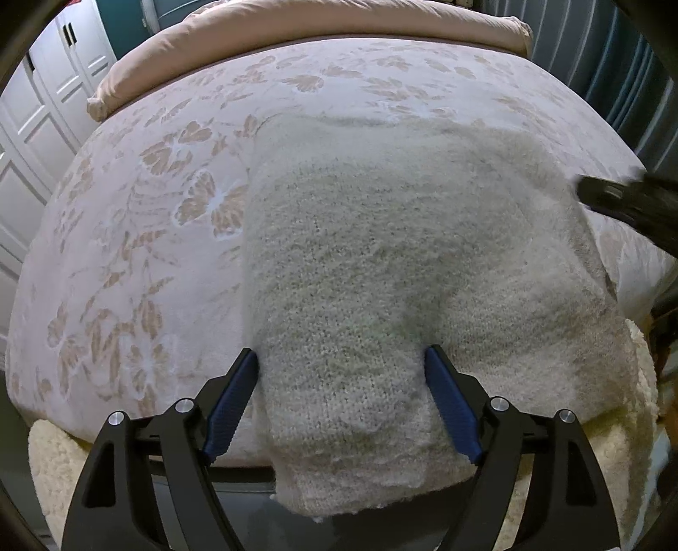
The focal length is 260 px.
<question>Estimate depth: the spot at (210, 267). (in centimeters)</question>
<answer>19.2 cm from the camera.</answer>
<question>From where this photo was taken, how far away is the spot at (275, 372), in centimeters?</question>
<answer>9.9 cm or so.</answer>
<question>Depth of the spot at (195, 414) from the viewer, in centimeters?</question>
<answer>Looks like 6.4 cm.</answer>
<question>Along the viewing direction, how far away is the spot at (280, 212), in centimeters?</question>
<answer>Approximately 11.7 cm.</answer>
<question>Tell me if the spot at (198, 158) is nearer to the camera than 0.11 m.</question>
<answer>No.</answer>
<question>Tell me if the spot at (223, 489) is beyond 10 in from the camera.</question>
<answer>No.</answer>
